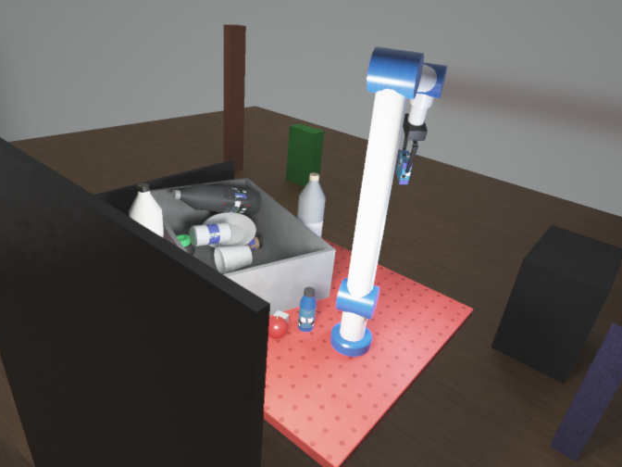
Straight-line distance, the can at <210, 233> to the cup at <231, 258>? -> 0.4 feet
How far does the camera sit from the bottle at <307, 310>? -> 3.9 feet
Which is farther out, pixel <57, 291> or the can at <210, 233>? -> the can at <210, 233>
